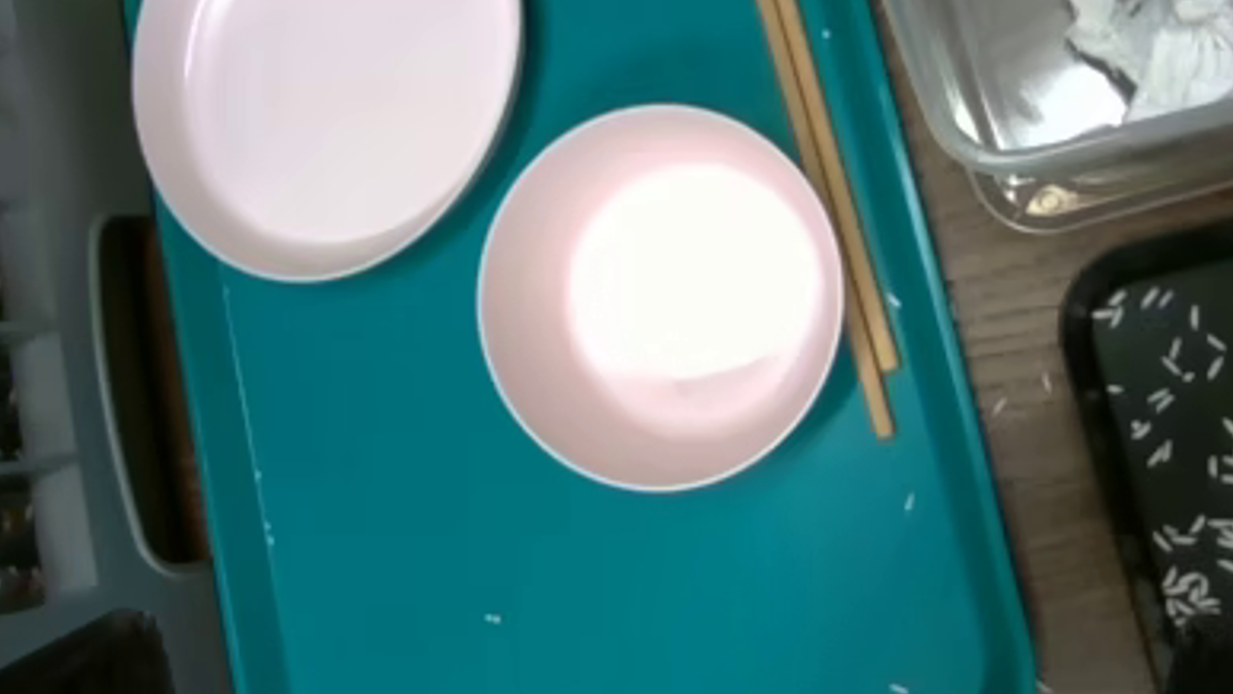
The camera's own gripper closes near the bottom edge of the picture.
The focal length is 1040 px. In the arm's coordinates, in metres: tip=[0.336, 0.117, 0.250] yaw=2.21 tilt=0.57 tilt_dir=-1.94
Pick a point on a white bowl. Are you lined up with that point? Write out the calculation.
White bowl: at (661, 259)
Spot straight below the gripper: (923, 431)
Error right in the image ≈ -0.089 m
Error up in the image ≈ 0.058 m
Image right, in the arm's axes = (cos(yaw), sin(yaw)) = (cos(2.21), sin(2.21)) = (-0.597, 0.803)
Image up, in the arm's axes = (-sin(yaw), cos(yaw)) = (-0.803, -0.597)
Move = error right * image right + error up * image up = -0.089 * (-0.597, 0.803) + 0.058 * (-0.803, -0.597) = (0.007, -0.106) m
Goal = tip + move = (0.336, 0.117) + (0.007, -0.106) = (0.343, 0.011) m
Distance to move = sqrt(0.007^2 + (-0.106)^2) = 0.106 m
Lined up (within 0.02 m)? 0.106 >= 0.02, so no
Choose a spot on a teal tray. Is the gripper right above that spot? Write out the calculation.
Teal tray: at (747, 670)
Spot straight below the gripper: (923, 431)
Error right in the image ≈ -0.059 m
Error up in the image ≈ -0.083 m
Image right, in the arm's axes = (cos(yaw), sin(yaw)) = (cos(2.21), sin(2.21)) = (-0.597, 0.803)
Image up, in the arm's axes = (-sin(yaw), cos(yaw)) = (-0.803, -0.597)
Move = error right * image right + error up * image up = -0.059 * (-0.597, 0.803) + (-0.083) * (-0.803, -0.597) = (0.102, 0.002) m
Goal = tip + move = (0.336, 0.117) + (0.102, 0.002) = (0.438, 0.119) m
Distance to move = sqrt(0.102^2 + 0.002^2) = 0.102 m
Lined up (within 0.02 m)? 0.102 >= 0.02, so no
